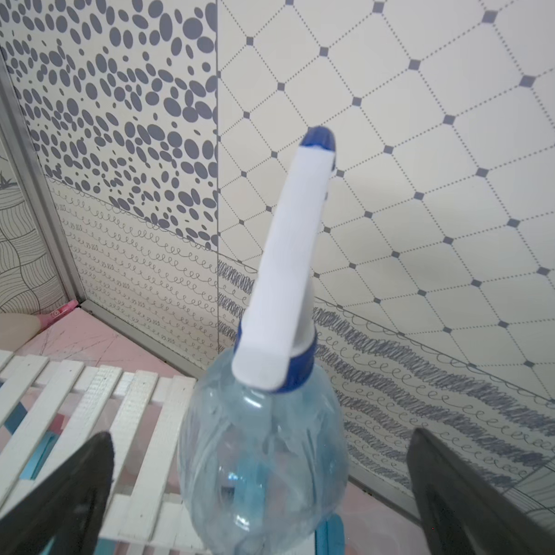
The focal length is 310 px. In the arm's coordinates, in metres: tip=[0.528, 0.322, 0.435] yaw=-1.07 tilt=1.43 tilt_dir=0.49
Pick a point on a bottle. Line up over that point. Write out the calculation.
Bottle: pixel (262, 447)
Spot straight below the gripper: (246, 529)
Error right in the image ≈ 0.004 m
Error up in the image ≈ 0.014 m
Image right, in the arm's axes = (cos(yaw), sin(yaw)) = (cos(-1.07), sin(-1.07)) = (0.480, -0.877)
Image up, in the arm's axes = (-sin(yaw), cos(yaw)) = (0.877, 0.480)
Move = error right × image right + error up × image up = 0.004 × (0.480, -0.877) + 0.014 × (0.877, 0.480) = (0.014, 0.003) m
New position = tip + move = (0.528, 0.322) + (0.014, 0.003) = (0.542, 0.325) m
Distance to move = √(0.014² + 0.003²) = 0.014 m
Already lined up (within 0.02 m)? 0.014 < 0.02, so yes
